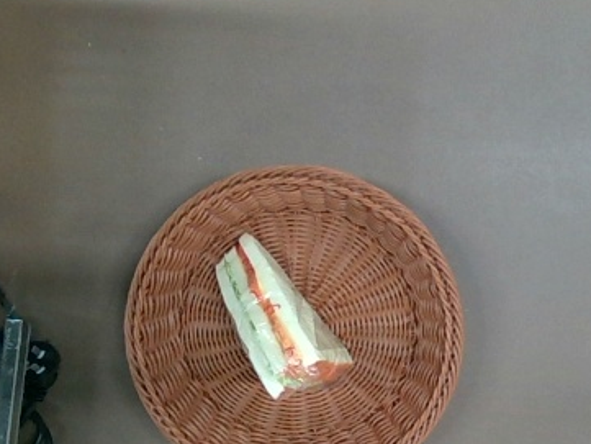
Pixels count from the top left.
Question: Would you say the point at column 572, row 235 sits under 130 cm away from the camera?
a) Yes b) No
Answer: a)

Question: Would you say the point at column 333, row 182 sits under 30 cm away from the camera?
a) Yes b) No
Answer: b)

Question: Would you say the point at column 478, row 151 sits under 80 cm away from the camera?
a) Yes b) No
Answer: a)

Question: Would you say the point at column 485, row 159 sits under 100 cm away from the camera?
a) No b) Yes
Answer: b)

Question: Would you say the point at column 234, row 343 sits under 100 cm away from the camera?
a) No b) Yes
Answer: b)

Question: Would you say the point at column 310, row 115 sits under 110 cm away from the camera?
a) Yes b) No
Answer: a)

